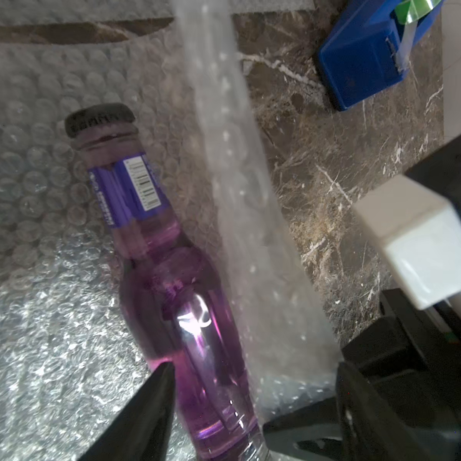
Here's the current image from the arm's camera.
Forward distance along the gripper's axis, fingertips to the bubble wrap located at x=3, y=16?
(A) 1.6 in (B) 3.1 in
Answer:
B
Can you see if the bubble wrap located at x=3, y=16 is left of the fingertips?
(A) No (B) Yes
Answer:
B
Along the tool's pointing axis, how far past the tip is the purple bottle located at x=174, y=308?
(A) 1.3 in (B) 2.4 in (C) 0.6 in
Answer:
A
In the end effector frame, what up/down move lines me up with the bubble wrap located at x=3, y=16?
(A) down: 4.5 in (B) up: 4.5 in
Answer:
B
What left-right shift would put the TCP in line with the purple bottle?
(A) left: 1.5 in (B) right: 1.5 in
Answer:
A
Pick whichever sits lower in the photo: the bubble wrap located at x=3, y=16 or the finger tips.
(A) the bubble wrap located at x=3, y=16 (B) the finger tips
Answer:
B
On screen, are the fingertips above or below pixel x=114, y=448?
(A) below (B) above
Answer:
B
